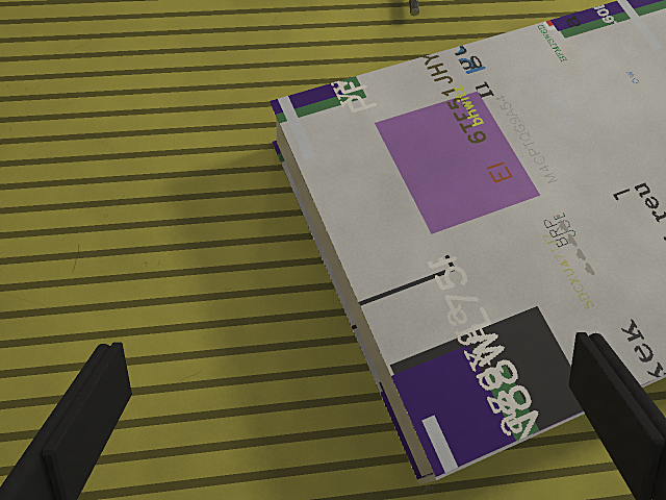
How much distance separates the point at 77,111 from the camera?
0.291 m

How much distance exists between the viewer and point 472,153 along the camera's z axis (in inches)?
10.08

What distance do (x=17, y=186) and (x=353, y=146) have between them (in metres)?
0.153

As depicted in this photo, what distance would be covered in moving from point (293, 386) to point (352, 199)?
79 millimetres

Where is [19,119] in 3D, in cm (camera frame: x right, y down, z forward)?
(-14.9, -6.2, 28.7)

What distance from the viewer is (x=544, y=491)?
0.233 m

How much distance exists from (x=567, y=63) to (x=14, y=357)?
271 mm

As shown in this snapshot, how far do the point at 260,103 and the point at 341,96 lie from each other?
0.173 feet

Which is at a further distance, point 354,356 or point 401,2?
point 401,2

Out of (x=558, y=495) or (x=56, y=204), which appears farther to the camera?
(x=56, y=204)

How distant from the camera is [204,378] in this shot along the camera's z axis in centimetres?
24.3

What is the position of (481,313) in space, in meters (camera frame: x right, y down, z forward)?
(0.056, 0.024, 0.227)

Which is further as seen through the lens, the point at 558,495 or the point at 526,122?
the point at 526,122

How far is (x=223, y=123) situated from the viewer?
0.293 metres

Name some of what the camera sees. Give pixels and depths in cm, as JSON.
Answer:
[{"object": "book", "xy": [492, 221], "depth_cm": 24.3}]

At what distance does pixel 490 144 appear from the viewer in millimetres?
258

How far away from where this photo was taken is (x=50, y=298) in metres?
0.252

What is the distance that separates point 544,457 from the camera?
238 millimetres
